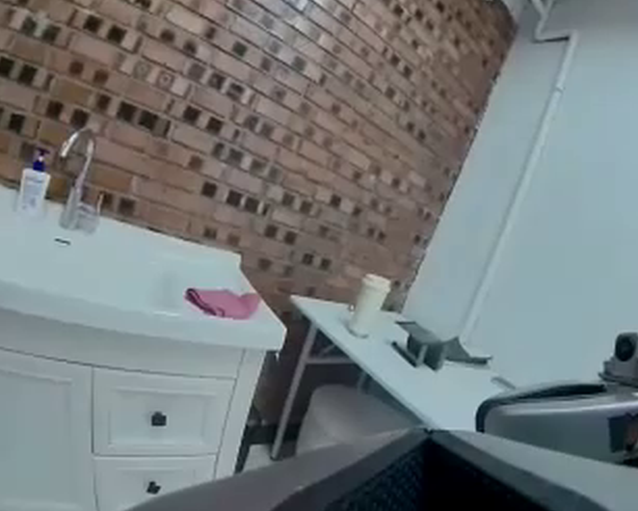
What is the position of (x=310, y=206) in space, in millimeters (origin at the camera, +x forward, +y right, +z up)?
(1391, -39, 212)

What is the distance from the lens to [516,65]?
1588 millimetres

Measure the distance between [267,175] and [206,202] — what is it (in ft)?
0.83

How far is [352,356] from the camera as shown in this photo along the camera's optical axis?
35.85 inches

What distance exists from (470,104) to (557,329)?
1427mm

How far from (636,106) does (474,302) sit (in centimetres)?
128.0

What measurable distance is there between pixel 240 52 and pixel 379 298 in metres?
1.04

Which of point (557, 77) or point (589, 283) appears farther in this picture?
point (557, 77)

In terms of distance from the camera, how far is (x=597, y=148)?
40.99 inches

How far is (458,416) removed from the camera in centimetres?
69.2

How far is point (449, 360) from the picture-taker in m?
1.05

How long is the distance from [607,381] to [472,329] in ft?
4.30

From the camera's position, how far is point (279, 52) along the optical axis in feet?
3.87

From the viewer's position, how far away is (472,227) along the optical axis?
1.50 m

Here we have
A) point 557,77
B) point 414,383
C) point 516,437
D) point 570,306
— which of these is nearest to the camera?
point 516,437

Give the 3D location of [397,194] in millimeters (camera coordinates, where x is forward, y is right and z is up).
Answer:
(1574, 396, 323)

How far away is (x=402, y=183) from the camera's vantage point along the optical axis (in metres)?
1.57

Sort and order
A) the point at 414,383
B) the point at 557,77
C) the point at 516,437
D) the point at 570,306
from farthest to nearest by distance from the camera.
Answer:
the point at 557,77 > the point at 570,306 > the point at 414,383 > the point at 516,437

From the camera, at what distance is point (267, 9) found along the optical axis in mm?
1106

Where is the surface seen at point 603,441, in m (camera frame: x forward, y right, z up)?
(0.094, 0.131, -0.093)

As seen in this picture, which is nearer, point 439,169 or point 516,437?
point 516,437

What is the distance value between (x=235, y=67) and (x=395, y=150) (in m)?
0.82

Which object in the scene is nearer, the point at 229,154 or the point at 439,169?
the point at 229,154
